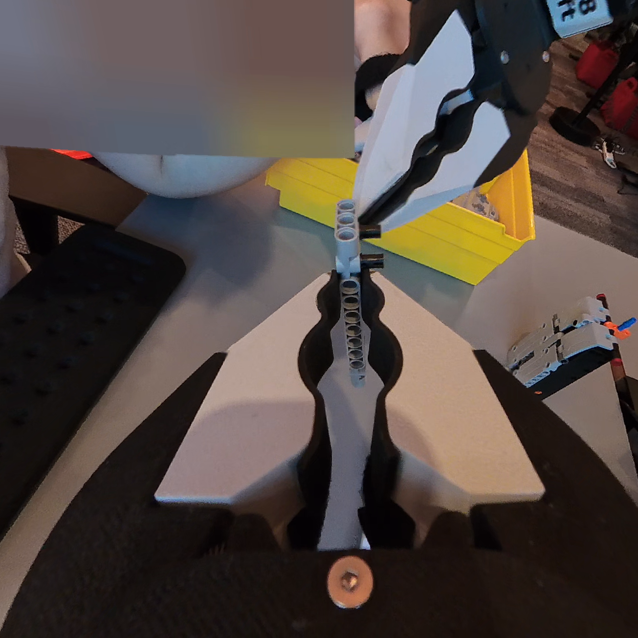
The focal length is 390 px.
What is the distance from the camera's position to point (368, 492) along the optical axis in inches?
12.30

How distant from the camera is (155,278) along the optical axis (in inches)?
14.24

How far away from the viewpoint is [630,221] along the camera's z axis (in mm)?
2164

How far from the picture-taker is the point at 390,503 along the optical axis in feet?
1.00

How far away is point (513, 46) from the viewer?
0.587 feet

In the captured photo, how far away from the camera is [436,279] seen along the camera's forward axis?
472mm

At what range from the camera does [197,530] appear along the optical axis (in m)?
0.06

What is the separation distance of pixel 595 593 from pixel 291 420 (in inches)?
2.11

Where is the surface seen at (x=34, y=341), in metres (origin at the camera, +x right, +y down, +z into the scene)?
(-0.201, 0.015, 0.309)

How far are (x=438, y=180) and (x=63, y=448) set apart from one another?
0.971 ft

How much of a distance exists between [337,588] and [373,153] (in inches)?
5.55

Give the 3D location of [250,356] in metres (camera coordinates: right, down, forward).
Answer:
(-0.015, 0.009, 0.096)

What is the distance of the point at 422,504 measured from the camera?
69mm

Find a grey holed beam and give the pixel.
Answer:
(352, 326)

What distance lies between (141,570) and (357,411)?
12.00 inches
